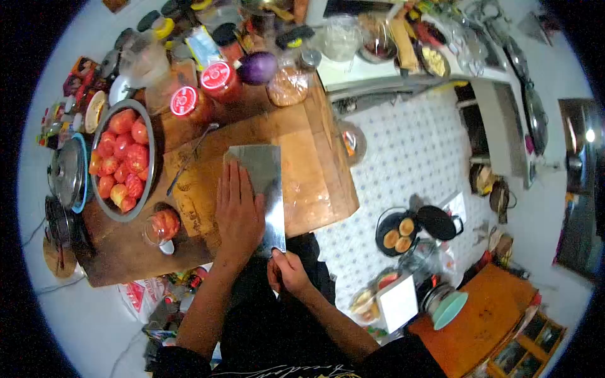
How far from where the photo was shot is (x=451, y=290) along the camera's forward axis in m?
1.067

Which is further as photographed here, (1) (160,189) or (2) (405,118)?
(2) (405,118)

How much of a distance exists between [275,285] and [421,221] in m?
1.257

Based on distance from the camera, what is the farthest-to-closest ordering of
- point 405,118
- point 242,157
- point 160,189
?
point 405,118, point 160,189, point 242,157

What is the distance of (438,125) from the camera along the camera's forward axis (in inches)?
48.21

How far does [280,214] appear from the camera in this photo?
0.361m

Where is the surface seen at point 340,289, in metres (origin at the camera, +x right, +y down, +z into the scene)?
(0.199, 0.719, 1.316)

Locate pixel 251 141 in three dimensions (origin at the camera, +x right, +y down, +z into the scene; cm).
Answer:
(-15.1, -12.4, 43.8)

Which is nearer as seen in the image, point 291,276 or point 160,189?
point 291,276

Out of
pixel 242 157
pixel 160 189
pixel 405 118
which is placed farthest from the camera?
pixel 405 118

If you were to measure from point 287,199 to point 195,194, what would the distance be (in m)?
0.242

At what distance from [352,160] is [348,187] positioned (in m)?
0.560

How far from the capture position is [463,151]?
128.5 cm

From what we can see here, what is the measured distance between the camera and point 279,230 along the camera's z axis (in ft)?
1.195

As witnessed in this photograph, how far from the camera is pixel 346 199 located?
51.2 cm

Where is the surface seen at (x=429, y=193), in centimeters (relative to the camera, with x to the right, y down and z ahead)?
(87.4, 0.3, 128.1)

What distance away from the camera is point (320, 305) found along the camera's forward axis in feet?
1.179

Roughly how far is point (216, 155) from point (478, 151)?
6.469 ft

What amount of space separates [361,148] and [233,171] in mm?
839

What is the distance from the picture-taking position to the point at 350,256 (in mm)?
1275

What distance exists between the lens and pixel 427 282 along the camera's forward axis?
3.929ft

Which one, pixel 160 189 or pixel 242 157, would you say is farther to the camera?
pixel 160 189

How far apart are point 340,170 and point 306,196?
0.112 meters
